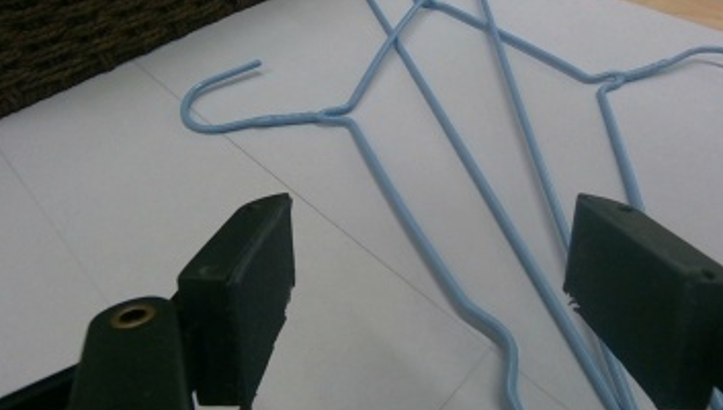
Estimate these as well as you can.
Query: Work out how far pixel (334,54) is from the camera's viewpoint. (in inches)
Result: 11.9 in
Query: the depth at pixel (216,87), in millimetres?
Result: 284 mm
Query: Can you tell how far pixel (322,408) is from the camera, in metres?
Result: 0.158 m
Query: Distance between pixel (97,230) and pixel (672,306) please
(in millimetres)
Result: 228 mm
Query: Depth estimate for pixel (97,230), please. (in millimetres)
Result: 216 mm
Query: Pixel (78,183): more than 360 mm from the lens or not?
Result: No
